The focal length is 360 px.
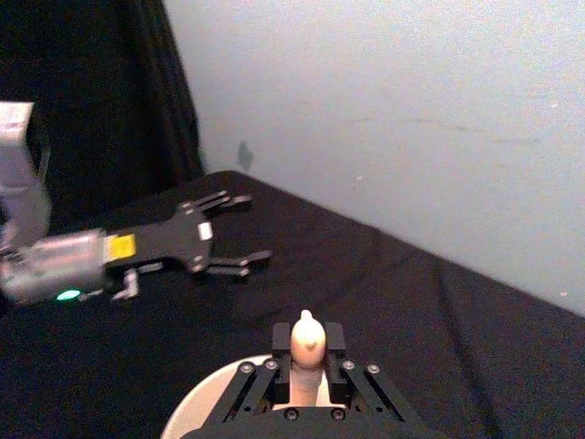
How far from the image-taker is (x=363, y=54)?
0.460 meters

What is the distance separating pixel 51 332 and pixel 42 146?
288mm

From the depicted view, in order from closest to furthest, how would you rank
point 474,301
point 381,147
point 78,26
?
1. point 474,301
2. point 381,147
3. point 78,26

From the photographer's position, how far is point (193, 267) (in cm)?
32.0

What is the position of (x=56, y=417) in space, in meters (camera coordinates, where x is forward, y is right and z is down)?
(0.329, -0.216, 0.182)

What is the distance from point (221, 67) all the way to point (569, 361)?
71.0 cm

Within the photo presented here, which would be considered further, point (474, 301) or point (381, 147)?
point (381, 147)

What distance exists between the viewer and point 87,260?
0.309 m

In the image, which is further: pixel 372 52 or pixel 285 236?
pixel 285 236

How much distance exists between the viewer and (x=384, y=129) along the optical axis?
1.583 feet

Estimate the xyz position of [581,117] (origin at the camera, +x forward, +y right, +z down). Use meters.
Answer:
(0.314, 0.257, -0.090)

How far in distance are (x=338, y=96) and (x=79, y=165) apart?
0.617 m

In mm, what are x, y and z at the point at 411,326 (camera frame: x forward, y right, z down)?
(383, 130, 115)

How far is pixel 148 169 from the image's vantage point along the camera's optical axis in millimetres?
910

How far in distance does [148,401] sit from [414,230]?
0.388m

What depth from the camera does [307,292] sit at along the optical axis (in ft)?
1.483

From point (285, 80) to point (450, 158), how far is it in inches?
11.93

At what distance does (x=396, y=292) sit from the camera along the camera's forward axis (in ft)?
1.419

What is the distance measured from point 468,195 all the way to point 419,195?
2.67 inches

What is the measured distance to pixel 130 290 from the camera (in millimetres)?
311

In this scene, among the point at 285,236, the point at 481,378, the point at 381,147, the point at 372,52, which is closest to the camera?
the point at 481,378

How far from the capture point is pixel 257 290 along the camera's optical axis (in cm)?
46.7

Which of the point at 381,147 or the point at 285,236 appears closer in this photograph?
the point at 381,147
